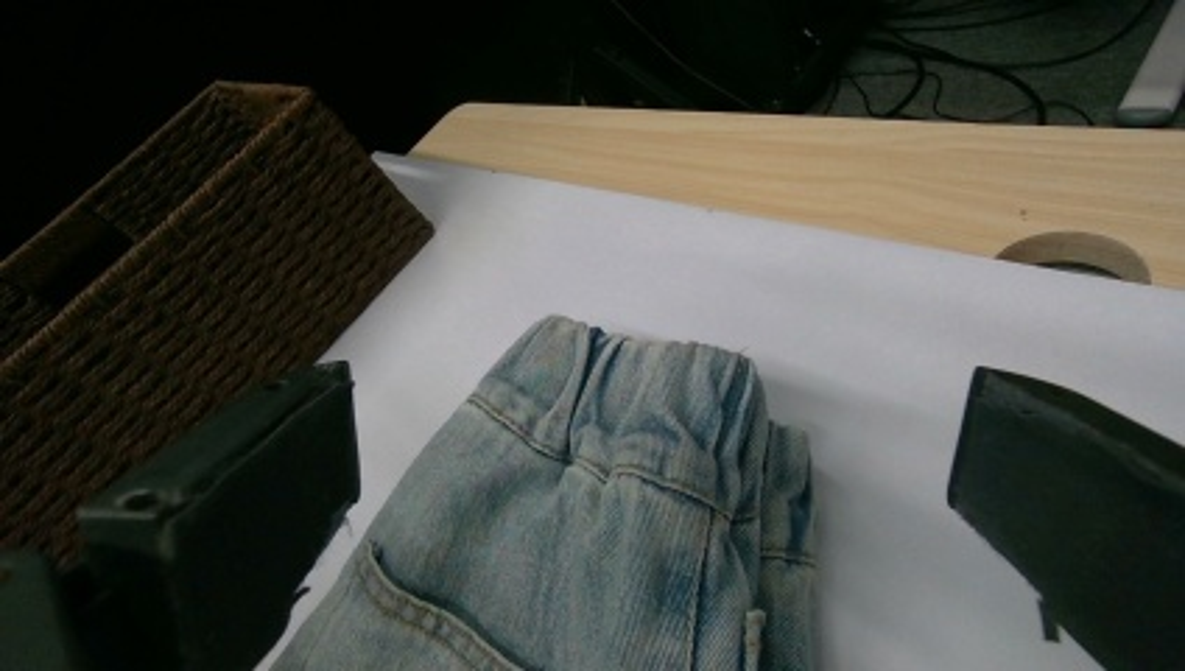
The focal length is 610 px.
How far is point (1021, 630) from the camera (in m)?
0.157
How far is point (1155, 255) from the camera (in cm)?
21.9
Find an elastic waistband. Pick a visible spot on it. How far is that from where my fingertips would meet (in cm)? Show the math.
Where the fingertips would meet: at (640, 370), depth ≈ 11.2 cm
Elastic waistband: at (658, 373), depth ≈ 17.7 cm
Ahead = object depth − fingertip depth = 17.7 − 11.2 = 6.5 cm
Right of the fingertips ≈ 1.0 cm
Down from the fingertips ≈ 0.5 cm
Total distance = √(ahead² + right² + down²) = √(6.5² + 1.0² + 0.5²) = 6.6 cm
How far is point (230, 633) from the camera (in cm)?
6.1
